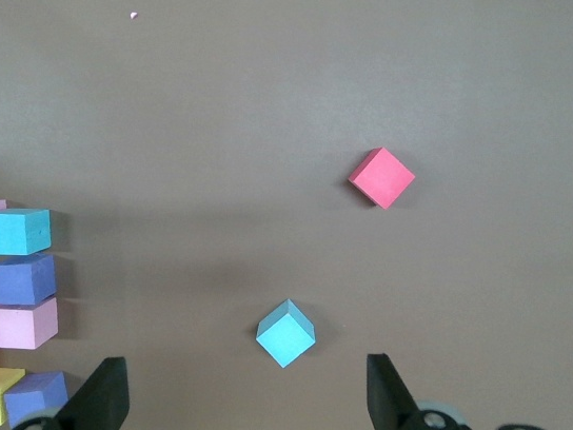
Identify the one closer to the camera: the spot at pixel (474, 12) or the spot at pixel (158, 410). spot at pixel (474, 12)
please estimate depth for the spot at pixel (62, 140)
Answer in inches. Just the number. 23.5
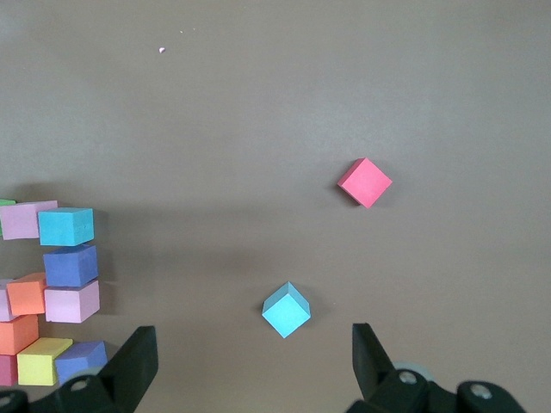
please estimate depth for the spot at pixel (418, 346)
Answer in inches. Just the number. 24.8
